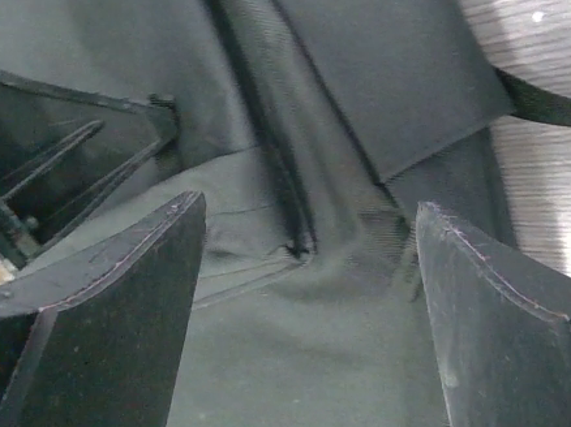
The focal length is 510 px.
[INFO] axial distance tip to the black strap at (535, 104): 6.1 centimeters.
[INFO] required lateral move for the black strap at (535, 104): Right.
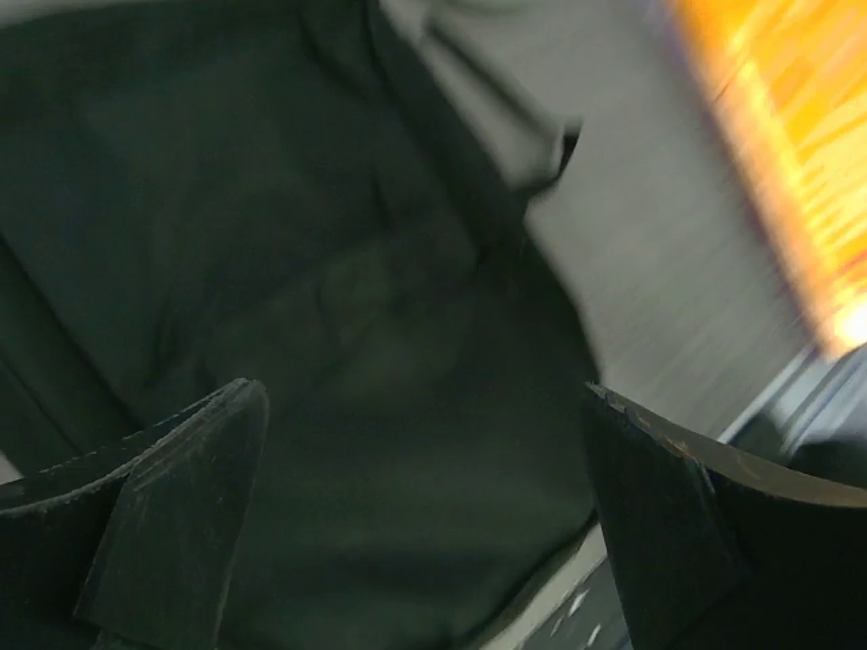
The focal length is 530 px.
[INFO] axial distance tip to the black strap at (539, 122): 39.3 centimeters.
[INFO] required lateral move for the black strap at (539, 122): Right.
